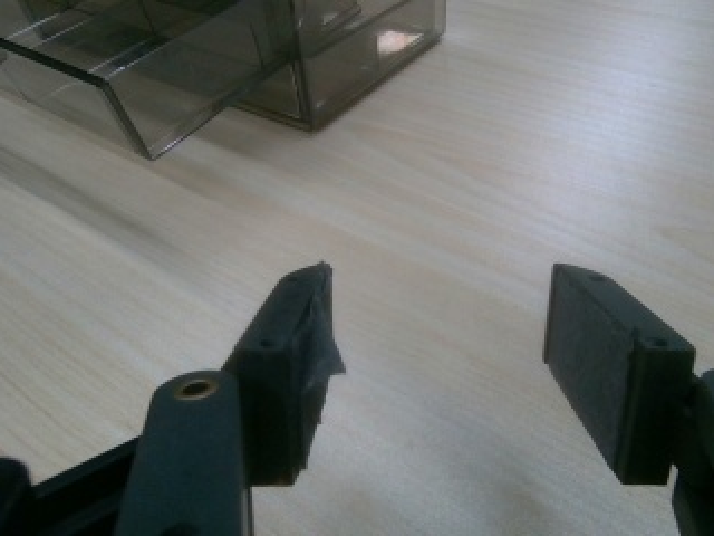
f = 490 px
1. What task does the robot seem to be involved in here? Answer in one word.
Manipulation
2. How far is the spot at column 429, row 179 located from the spot at column 706, row 155 (meters)? No need to be exact. Digits only.
0.12
3. What's the range from the camera to the box located at column 293, row 56 (meters)? No need to be exact. Digits only.
0.21
4. Distance of the spot at column 152, row 318 relative to the box located at column 293, row 56 (meters)? No need to be exact. Digits only.
0.12
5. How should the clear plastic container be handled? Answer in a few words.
Gently, to avoid cracking it.
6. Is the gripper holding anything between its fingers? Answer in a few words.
No, it's empty.
